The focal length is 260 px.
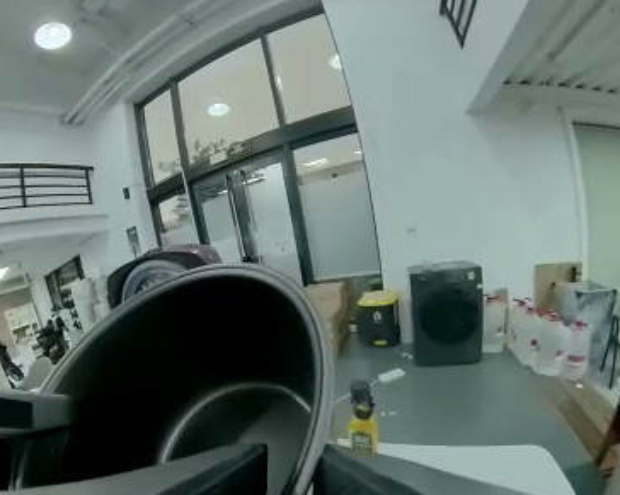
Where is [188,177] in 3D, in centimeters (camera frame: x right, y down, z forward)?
(-180.7, -112.1, 375.6)

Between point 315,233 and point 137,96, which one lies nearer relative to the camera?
point 315,233

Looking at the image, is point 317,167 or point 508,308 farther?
point 317,167

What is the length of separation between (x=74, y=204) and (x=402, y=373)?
5283 mm

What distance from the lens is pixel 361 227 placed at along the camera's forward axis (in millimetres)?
3157

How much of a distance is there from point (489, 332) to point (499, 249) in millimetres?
905

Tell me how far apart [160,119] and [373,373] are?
15.972 ft

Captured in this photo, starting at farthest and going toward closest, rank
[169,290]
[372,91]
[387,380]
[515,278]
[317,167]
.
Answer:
[317,167]
[372,91]
[515,278]
[387,380]
[169,290]

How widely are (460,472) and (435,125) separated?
301.3 cm

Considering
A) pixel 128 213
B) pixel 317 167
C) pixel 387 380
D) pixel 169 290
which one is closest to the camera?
pixel 169 290

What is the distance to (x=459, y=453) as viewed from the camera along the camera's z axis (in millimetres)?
361

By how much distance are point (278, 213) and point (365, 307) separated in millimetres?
1687

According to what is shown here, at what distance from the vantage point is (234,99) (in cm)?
352.3

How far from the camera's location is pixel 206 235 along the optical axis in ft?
12.510

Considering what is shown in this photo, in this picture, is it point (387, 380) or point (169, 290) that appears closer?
point (169, 290)

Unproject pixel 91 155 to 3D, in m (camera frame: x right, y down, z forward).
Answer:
(-3.924, -1.945, 3.918)

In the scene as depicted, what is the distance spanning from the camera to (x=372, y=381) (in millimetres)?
1914

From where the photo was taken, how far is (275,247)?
3.494 m

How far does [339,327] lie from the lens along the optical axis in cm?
263.6

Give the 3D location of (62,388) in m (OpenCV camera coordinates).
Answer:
(-0.192, 0.096, 0.127)

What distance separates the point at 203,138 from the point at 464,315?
398.5 centimetres

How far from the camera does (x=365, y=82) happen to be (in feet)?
9.174

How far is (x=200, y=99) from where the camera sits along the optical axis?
3.698 m
